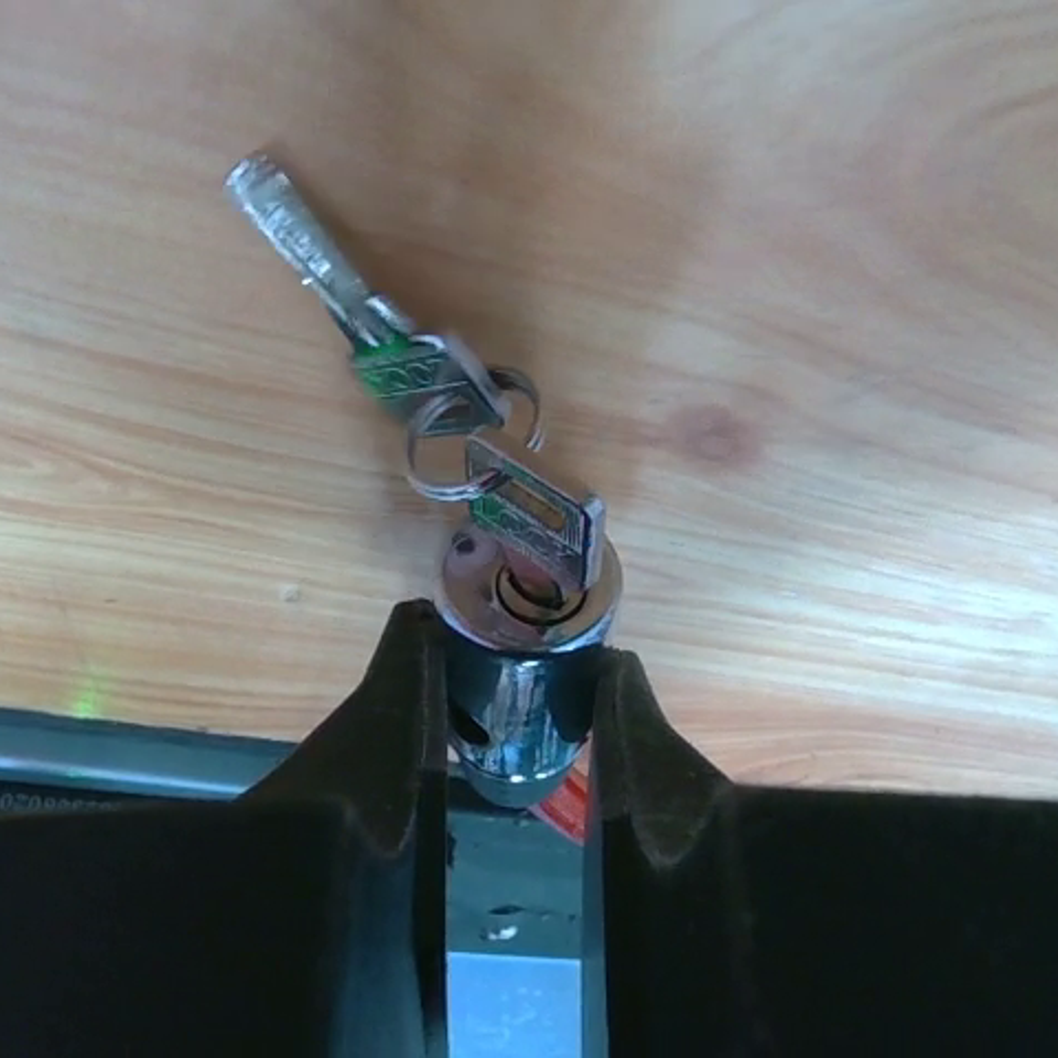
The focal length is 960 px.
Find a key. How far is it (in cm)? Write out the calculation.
Location: (538, 508)
Edges: (476, 433), (592, 583)
Apparent size = sqrt((592 - 476)^2 + (583 - 433)^2) = 190 px
Real size: about 2.4 cm
Distance from the camera = focal length * real size / apparent size = 960 * 2.4 / 190 = 12.1 cm
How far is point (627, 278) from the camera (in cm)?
11.3
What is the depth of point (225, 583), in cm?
16.1
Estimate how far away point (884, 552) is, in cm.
15.7
